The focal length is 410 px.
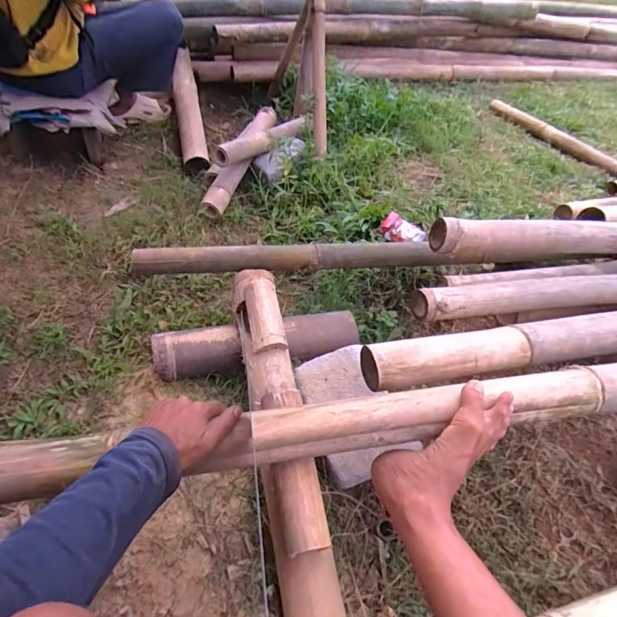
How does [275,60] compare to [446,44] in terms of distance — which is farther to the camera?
[446,44]

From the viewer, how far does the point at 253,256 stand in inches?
34.10

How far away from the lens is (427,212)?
4.010 ft

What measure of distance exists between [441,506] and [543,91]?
2251 mm

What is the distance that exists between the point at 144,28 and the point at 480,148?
124.2 cm

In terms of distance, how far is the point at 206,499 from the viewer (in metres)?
0.708

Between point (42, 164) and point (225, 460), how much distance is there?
1.178 m

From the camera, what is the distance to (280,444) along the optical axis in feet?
1.841

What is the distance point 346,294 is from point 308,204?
39.0 cm

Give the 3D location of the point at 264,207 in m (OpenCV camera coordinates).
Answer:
(-0.141, -0.323, 1.301)

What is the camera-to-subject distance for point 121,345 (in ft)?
2.933

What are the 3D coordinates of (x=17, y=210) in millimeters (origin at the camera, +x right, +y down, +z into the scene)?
(-799, -271, 1119)

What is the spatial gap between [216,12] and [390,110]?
78.5 cm

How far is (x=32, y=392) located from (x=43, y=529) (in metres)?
0.550

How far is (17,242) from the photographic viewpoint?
3.373 ft

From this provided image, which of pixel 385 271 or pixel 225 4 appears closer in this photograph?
pixel 385 271

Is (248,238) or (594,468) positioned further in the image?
(248,238)

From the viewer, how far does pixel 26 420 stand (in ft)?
2.517

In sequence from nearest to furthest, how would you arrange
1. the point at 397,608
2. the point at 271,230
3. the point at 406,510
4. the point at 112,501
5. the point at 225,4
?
the point at 112,501 → the point at 406,510 → the point at 397,608 → the point at 271,230 → the point at 225,4

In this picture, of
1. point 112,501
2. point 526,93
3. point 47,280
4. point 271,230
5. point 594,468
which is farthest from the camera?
point 526,93

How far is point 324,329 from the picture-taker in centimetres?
89.8

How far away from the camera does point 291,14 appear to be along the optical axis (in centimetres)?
171.6

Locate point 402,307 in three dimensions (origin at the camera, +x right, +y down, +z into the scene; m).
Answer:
(0.244, -0.003, 1.051)
